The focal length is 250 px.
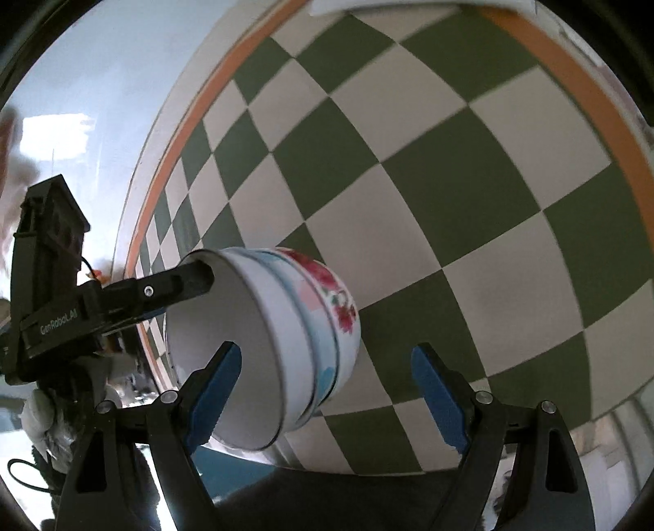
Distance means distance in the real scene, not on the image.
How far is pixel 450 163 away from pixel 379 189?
0.050m

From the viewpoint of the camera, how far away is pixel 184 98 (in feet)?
0.904

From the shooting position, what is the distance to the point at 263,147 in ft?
0.681

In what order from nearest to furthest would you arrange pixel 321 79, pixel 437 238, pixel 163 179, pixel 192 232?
1. pixel 437 238
2. pixel 321 79
3. pixel 192 232
4. pixel 163 179

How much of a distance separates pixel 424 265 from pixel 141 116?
1.484 ft

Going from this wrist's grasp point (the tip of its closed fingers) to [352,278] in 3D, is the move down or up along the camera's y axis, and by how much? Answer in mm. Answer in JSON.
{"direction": "up", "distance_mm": 36}

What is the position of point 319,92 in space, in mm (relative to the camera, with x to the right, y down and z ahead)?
(-6, -153, 167)

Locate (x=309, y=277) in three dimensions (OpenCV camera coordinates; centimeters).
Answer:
(-0.9, 0.0, 13.0)

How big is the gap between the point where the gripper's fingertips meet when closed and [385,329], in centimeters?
5.4

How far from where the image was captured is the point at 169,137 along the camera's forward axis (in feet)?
1.082

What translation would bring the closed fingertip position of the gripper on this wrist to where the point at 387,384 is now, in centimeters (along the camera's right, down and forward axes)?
(4.4, 4.2, 4.0)

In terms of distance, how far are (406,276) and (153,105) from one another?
43.4 centimetres

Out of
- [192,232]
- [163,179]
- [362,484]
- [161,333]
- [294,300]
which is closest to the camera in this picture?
[294,300]

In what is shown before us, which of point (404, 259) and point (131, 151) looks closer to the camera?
point (404, 259)

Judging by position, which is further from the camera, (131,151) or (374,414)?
(131,151)

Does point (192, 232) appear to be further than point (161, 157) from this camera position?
No

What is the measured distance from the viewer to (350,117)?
157 millimetres

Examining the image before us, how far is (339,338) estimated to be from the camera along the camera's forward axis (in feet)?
0.422

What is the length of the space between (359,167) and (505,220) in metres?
0.100

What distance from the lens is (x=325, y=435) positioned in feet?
0.698

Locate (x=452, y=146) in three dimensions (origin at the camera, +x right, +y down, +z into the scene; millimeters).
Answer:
(76, -79, 123)

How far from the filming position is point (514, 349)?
0.118 metres

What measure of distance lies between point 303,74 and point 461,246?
0.642 ft

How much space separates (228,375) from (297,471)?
10.24 inches

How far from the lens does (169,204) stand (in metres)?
0.341

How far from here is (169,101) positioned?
267mm

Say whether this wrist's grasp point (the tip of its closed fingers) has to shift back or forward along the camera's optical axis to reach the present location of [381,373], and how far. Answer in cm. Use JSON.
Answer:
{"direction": "forward", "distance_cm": 4.2}
